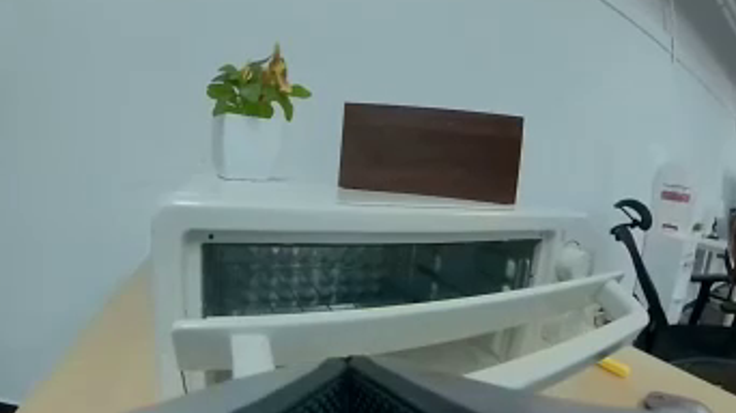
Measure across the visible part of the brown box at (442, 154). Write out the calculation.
Actual span ≈ 19.7 cm
Opposite edges: (341, 151), (520, 157)
Apparent span = sqrt((520 - 341)^2 + (157 - 151)^2) = 179 px
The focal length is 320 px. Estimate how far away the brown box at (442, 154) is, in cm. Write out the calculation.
Depth = focal length * actual span / apparent span = 320 * 19.7 / 179 = 35.2 cm
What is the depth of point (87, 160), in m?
0.819
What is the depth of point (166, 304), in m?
0.183
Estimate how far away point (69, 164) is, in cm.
80.4
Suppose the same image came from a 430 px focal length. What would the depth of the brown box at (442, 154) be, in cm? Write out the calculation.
Depth = focal length * actual span / apparent span = 430 * 19.7 / 179 = 47.3 cm
